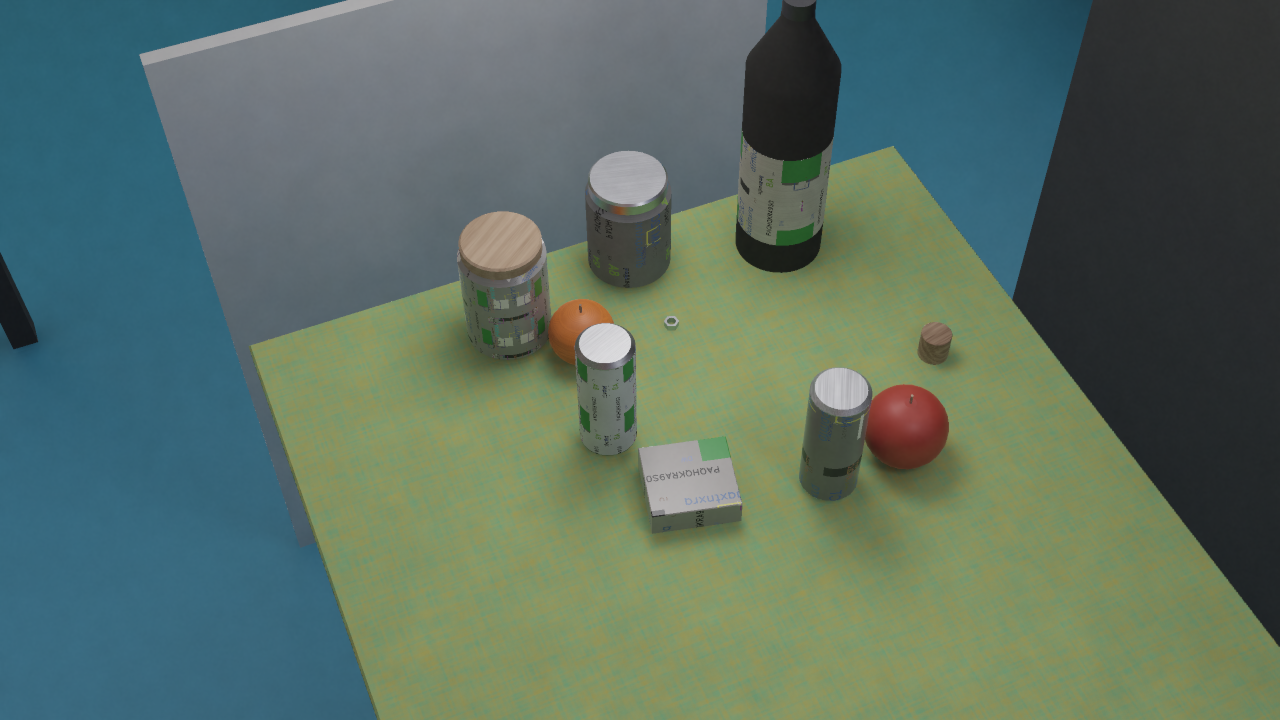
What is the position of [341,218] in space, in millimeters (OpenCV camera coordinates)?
(-366, -173, 1907)

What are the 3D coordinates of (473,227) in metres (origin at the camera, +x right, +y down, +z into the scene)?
(-0.154, -0.123, 1.443)

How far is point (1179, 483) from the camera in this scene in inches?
71.23

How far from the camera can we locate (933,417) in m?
1.381

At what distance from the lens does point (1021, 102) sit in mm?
2991

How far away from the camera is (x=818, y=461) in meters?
1.359

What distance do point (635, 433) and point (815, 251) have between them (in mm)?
295

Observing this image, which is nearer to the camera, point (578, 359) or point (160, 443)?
point (578, 359)

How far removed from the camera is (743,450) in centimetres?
144.0

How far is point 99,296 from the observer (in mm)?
2691

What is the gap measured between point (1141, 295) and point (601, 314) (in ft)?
2.195

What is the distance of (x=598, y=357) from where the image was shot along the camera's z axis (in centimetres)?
133.8

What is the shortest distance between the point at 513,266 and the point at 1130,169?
2.379 ft

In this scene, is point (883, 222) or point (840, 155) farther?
point (840, 155)

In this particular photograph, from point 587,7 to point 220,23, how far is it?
1.576 metres

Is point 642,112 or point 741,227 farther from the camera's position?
point 642,112

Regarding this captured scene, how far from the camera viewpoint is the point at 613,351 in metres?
1.343
